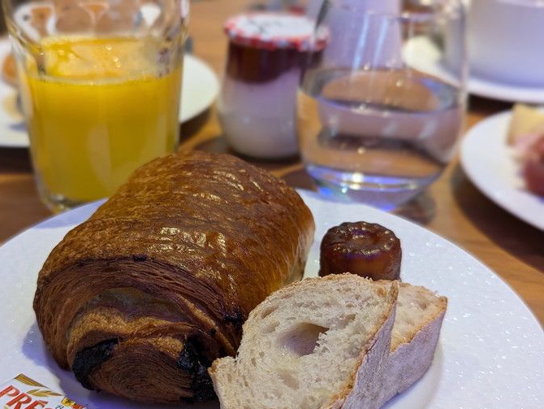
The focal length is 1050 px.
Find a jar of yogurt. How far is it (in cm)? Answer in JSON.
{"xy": [265, 80], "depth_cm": 53.5}
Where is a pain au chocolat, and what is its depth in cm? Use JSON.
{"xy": [170, 274], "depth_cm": 35.4}
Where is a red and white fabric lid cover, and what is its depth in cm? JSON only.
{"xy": [275, 32], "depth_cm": 53.3}
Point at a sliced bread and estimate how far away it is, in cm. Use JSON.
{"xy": [408, 342], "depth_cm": 36.4}
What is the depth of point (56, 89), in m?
0.465
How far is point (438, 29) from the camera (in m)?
0.505
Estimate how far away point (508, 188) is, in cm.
51.4
